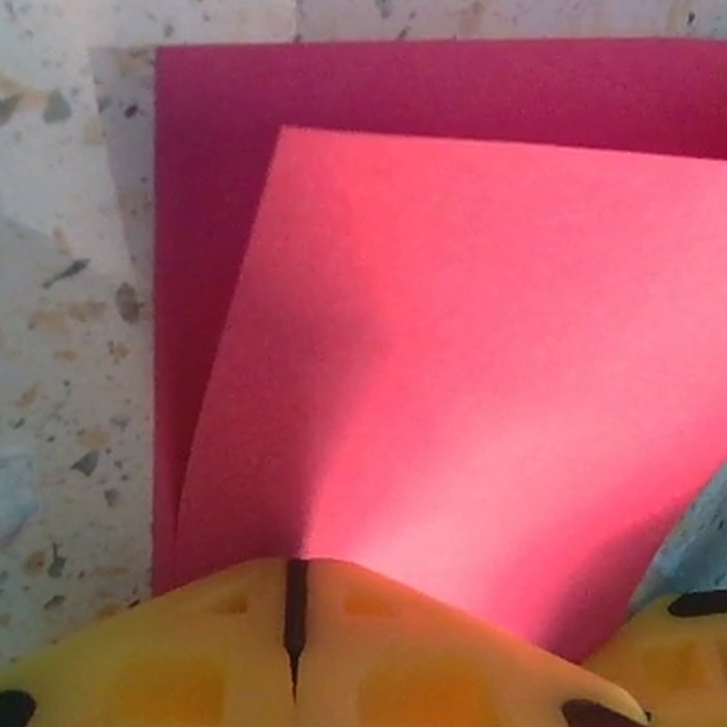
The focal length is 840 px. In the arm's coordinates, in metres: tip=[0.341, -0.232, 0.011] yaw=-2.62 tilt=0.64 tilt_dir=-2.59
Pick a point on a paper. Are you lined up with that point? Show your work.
Paper: pixel (487, 290)
Where the gripper would land if it went straight down: (285, 589)
Offset right in the image ≈ 0.016 m
Offset up in the image ≈ 0.037 m
Image right, in the arm's axes = (cos(yaw), sin(yaw)) = (cos(-2.62), sin(-2.62)) = (-0.867, -0.498)
Image up, in the arm's axes = (-sin(yaw), cos(yaw)) = (0.498, -0.867)
Move = offset right × image right + offset up × image up = 0.016 × (-0.867, -0.498) + 0.037 × (0.498, -0.867) = (0.005, -0.040) m
New position = tip + move = (0.341, -0.232) + (0.005, -0.040) = (0.346, -0.272) m
Length of the move = √(0.005² + (-0.040)²) = 0.040 m
Lined up (within 0.02 m)? 0.040 ≥ 0.02, so no
